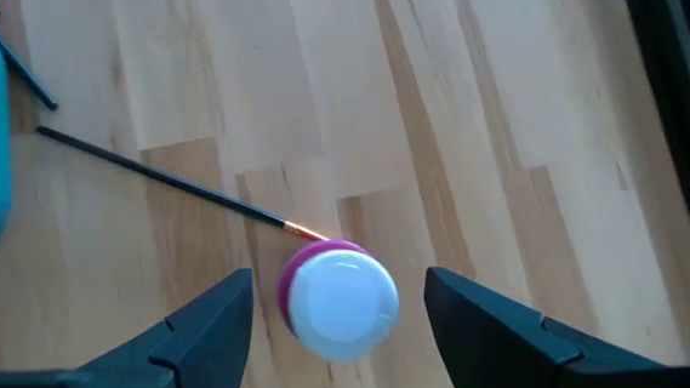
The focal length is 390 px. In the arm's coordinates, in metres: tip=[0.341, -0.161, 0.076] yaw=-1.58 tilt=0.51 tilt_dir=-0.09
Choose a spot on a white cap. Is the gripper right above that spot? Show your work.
White cap: at (337, 298)
Going straight down, the gripper lands at: (347, 281)
Gap right in the image ≈ -0.004 m
Gap up in the image ≈ -0.004 m
Image right, in the arm's axes = (cos(yaw), sin(yaw)) = (cos(-1.58), sin(-1.58)) = (-0.009, -1.000)
Image up, in the arm's axes = (-sin(yaw), cos(yaw)) = (1.000, -0.009)
Move = gap right × image right + gap up × image up = -0.004 × (-0.009, -1.000) + (-0.004) × (1.000, -0.009) = (-0.004, 0.004) m
Goal = tip + move = (0.341, -0.161) + (-0.004, 0.004) = (0.337, -0.157) m
Length of the move = √((-0.004)² + 0.004²) = 0.006 m
Lined up (within 0.02 m)? 0.006 < 0.02, so yes
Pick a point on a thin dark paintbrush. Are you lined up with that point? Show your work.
Thin dark paintbrush: at (157, 176)
Going straight down, the gripper lands at: (347, 281)
Gap right in the image ≈ -0.081 m
Gap up in the image ≈ 0.048 m
Image right, in the arm's axes = (cos(yaw), sin(yaw)) = (cos(-1.58), sin(-1.58)) = (-0.009, -1.000)
Image up, in the arm's axes = (-sin(yaw), cos(yaw)) = (1.000, -0.009)
Move = gap right × image right + gap up × image up = -0.081 × (-0.009, -1.000) + 0.048 × (1.000, -0.009) = (0.049, 0.081) m
Goal = tip + move = (0.341, -0.161) + (0.049, 0.081) = (0.390, -0.080) m
Length of the move = √(0.049² + 0.081²) = 0.095 m
Lined up (within 0.02 m)? 0.095 ≥ 0.02, so no
